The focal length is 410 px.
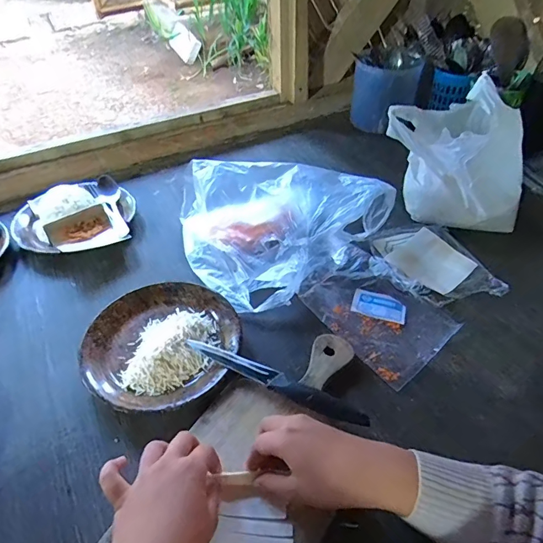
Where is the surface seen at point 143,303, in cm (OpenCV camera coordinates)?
(-17.0, 4.3, 54.8)

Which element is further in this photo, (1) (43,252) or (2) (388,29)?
(2) (388,29)

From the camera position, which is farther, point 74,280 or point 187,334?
point 74,280

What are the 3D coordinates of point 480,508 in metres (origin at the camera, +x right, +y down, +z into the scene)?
(0.160, 0.181, 0.315)

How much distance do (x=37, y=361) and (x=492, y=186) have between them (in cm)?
68.6

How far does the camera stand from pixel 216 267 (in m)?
0.609

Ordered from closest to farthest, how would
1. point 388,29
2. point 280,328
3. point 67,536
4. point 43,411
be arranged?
point 67,536, point 43,411, point 280,328, point 388,29

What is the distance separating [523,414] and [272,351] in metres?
0.294

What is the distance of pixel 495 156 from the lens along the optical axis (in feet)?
2.010

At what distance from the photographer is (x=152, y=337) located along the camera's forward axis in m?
0.503

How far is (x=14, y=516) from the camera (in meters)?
0.378

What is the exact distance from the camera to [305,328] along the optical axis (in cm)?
54.2

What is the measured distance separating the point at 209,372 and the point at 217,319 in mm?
76

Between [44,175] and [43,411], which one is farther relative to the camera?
[44,175]

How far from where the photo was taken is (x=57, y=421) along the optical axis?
0.449 metres

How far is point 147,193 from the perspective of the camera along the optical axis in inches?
29.65

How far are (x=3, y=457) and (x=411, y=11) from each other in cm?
117.8

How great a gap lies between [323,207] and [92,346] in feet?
1.174

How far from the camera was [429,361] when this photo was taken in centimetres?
49.8

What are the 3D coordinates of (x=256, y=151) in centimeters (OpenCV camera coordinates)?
(-3.2, -25.7, 88.1)

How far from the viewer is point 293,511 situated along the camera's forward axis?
1.193ft

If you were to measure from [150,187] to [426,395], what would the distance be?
0.587 meters

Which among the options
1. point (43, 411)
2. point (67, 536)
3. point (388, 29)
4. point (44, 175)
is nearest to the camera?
point (67, 536)
